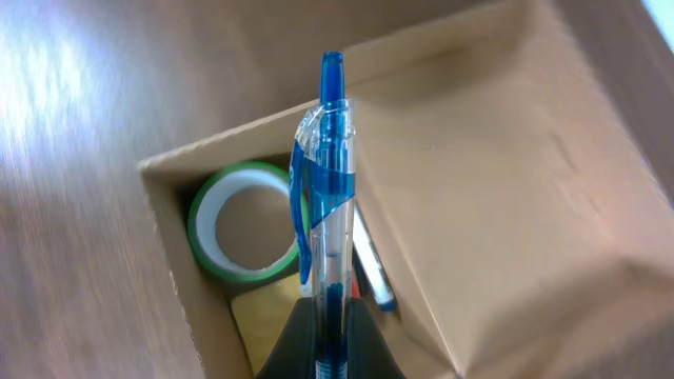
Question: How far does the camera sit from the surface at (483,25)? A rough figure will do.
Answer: 9 inches

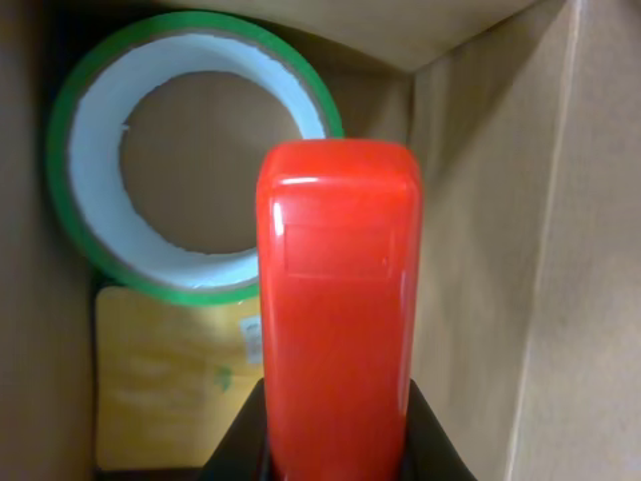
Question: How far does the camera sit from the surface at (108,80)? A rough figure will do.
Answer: 5 inches

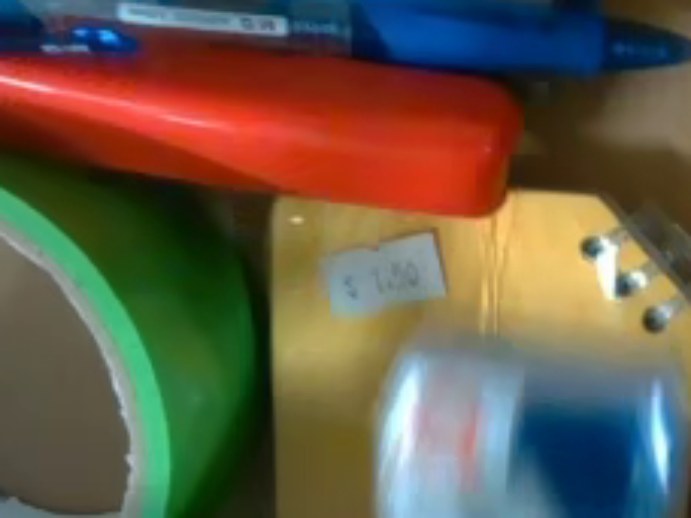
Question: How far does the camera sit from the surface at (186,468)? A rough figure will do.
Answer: 7 inches

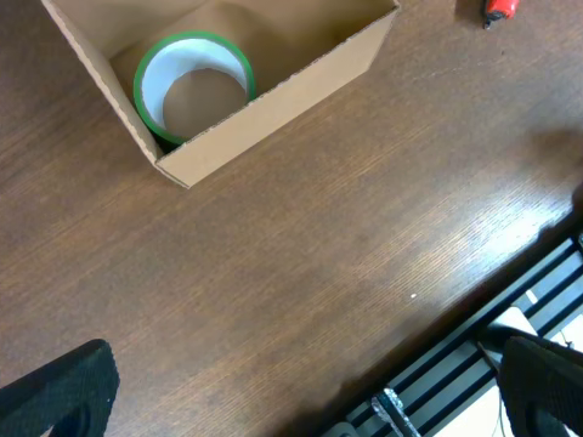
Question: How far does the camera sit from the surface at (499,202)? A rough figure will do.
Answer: 14 inches

